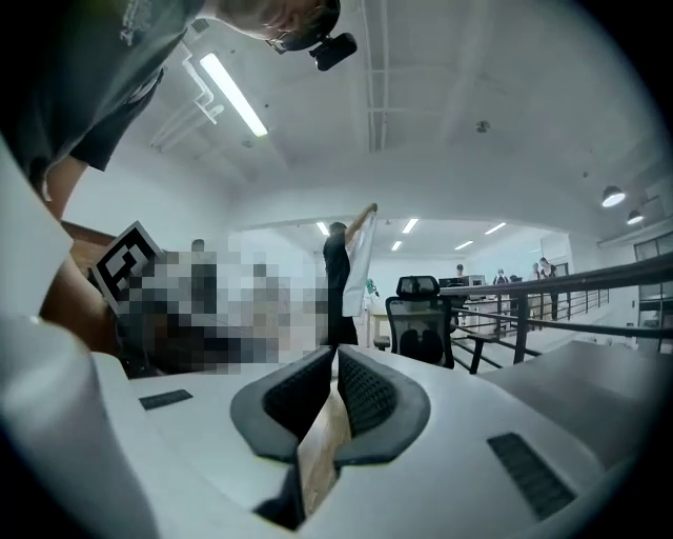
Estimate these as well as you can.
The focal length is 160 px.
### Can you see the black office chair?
Yep.

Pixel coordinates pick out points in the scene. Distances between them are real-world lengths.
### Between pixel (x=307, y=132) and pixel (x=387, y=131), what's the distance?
Approx. 132 cm.

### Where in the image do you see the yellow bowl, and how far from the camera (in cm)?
No yellow bowl in view.

